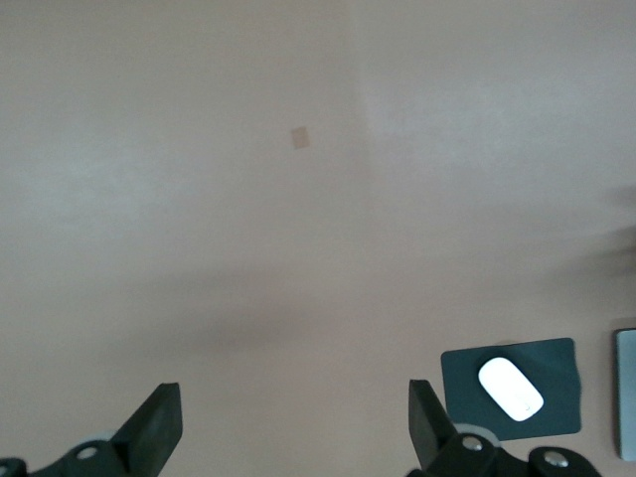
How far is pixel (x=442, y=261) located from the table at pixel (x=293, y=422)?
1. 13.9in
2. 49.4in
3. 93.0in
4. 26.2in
1
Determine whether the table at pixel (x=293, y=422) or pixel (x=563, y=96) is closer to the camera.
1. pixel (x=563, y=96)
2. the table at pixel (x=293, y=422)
1
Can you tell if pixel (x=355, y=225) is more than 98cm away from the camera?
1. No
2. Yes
1
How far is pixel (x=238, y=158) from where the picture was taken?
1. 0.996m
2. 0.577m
2
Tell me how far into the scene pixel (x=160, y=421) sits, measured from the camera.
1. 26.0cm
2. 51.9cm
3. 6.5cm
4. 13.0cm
4
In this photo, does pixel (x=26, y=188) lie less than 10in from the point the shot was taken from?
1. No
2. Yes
1
